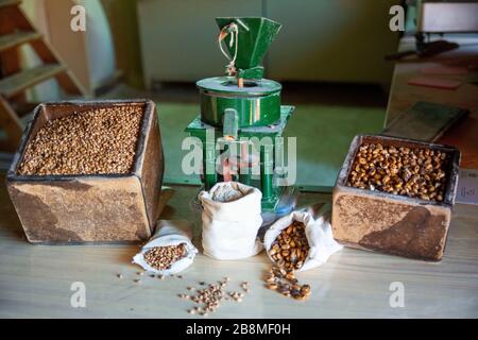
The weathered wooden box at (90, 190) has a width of 22 centimeters.
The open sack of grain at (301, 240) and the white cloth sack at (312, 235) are 3 centimeters apart.
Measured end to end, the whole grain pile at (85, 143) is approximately 19 centimeters.
